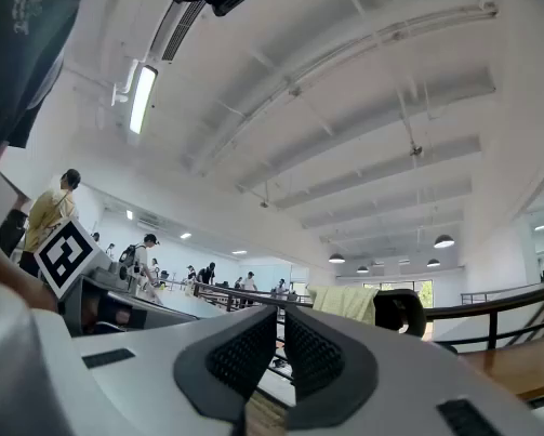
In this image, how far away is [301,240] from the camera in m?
5.135

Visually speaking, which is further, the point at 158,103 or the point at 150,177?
the point at 150,177

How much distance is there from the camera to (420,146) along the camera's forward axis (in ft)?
5.029

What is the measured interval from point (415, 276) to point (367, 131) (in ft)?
17.028

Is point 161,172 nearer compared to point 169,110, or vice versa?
point 169,110

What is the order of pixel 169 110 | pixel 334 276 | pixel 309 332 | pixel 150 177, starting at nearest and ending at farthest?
pixel 309 332 < pixel 169 110 < pixel 150 177 < pixel 334 276

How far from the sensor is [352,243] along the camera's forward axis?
17.338 feet

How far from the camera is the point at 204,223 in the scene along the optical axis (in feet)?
12.275

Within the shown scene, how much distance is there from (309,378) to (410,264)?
6.611 m

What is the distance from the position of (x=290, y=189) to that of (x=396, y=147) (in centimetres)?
250.6

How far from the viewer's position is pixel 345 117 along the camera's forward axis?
84.99 inches

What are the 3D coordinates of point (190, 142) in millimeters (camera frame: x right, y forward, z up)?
(-1554, 2842, 1445)

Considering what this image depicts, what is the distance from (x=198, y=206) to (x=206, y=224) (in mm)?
469

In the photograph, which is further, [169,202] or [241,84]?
[169,202]

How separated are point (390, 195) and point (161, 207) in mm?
5286

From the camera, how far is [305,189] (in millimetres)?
3951

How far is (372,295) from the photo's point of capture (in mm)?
272

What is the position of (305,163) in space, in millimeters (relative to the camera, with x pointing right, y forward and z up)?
(672, 3207, 1109)

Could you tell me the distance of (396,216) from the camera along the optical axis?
12.316 ft

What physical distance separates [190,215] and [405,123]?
14.656 ft

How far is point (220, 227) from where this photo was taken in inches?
153.71

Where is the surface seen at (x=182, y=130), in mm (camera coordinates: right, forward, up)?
(-1624, 2594, 1577)

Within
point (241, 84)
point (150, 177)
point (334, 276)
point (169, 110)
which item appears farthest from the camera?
point (334, 276)
